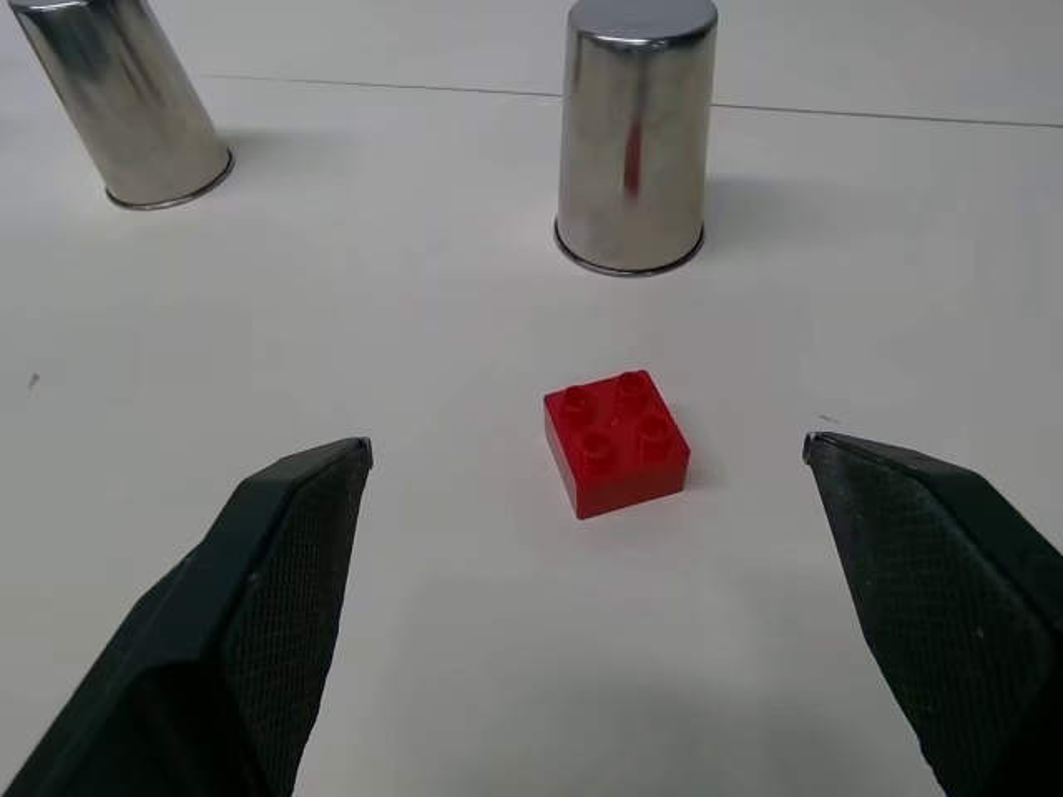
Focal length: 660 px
Question: Estimate the block's real width, not how big it looks in the image. Tell me briefly.
Answer: Maybe 3.4 cm.

Question: Can you tell how far the block is from the camera? Answer in a sentence.
Answer: Its depth is about 17.6 cm.

